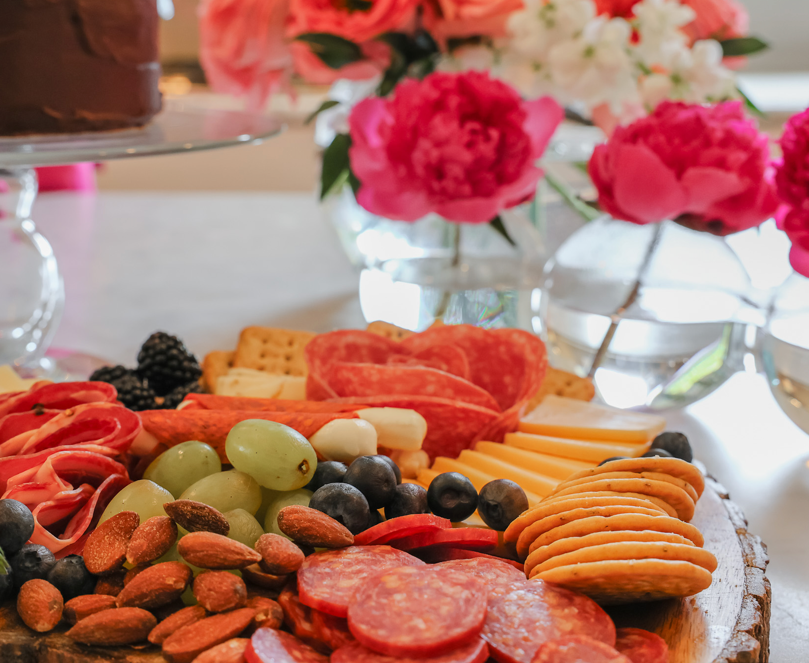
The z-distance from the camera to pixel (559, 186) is 29.3 in.
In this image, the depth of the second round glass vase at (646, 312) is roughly 23.8 in.
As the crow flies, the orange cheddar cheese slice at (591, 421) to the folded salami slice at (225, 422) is 6.1 in.
